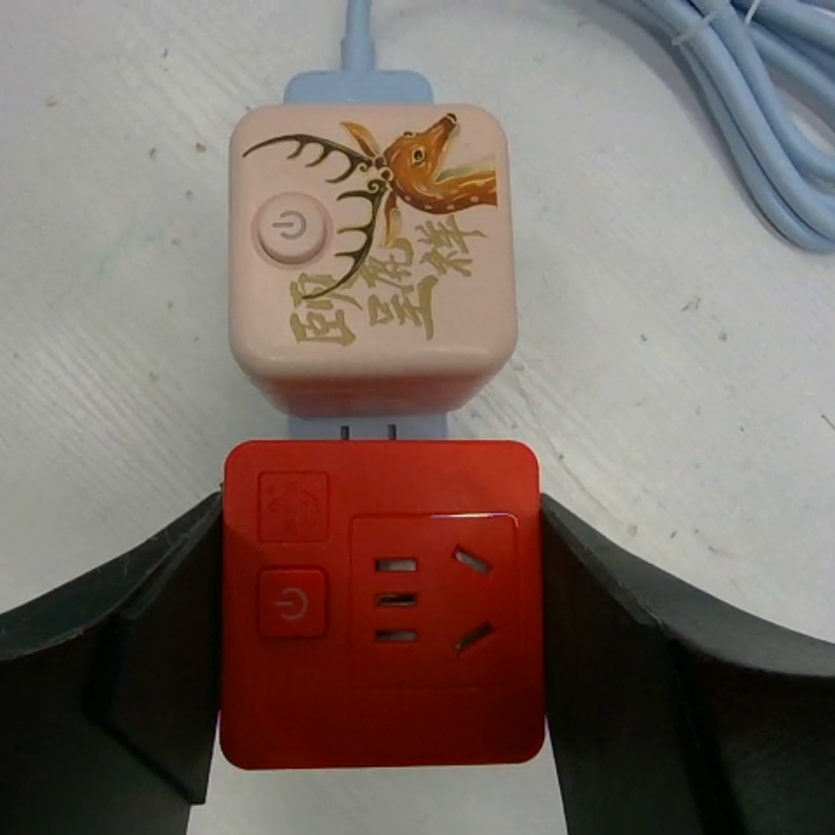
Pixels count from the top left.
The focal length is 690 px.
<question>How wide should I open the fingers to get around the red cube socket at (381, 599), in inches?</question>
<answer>2.3 in</answer>
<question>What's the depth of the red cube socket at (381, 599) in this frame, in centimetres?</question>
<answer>12.4 cm</answer>
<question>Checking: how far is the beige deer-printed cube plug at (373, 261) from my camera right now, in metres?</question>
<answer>0.131 m</answer>
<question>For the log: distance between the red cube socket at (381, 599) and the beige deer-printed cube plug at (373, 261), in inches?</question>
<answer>2.5 in</answer>
